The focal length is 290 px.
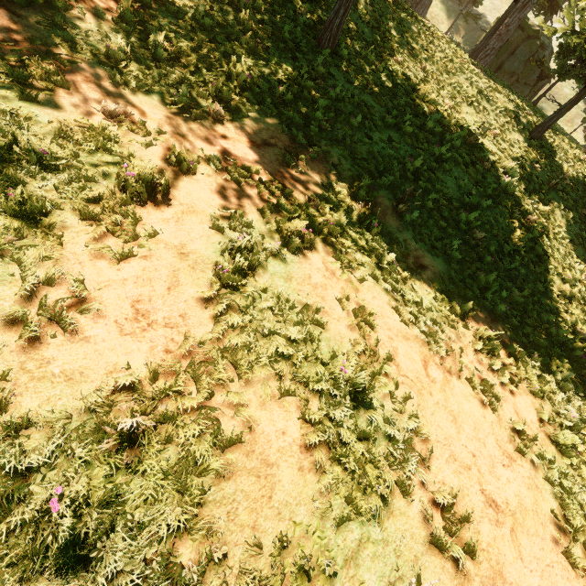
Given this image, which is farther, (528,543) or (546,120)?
(546,120)

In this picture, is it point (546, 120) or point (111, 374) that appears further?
point (546, 120)

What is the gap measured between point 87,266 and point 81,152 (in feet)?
7.09

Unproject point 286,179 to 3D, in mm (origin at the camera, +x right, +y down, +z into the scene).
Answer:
(-153, -2527, 6547)

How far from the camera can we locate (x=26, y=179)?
148 inches

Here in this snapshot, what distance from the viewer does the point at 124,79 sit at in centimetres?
579

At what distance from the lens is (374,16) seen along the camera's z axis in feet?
41.5

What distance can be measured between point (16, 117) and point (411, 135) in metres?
9.91

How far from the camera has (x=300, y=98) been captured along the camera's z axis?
8.34 m

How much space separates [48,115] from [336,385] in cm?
592

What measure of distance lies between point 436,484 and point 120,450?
12.9ft

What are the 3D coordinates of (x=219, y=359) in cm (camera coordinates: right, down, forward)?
(-86, 77, 341)

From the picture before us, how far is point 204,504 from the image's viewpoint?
9.09 feet

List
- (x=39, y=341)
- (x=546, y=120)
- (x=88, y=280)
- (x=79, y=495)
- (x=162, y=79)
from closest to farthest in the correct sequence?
(x=79, y=495)
(x=39, y=341)
(x=88, y=280)
(x=162, y=79)
(x=546, y=120)

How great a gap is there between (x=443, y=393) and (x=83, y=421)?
5.10m

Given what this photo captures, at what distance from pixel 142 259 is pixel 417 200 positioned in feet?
25.7

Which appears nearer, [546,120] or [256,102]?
[256,102]

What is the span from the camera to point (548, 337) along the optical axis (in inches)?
316

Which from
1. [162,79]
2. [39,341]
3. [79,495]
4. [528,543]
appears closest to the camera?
[79,495]

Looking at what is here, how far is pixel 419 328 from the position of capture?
18.5ft

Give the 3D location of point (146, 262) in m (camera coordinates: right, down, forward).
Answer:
(-1.91, -0.40, 3.83)

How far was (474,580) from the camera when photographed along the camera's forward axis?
353 cm

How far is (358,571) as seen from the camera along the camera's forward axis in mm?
3035
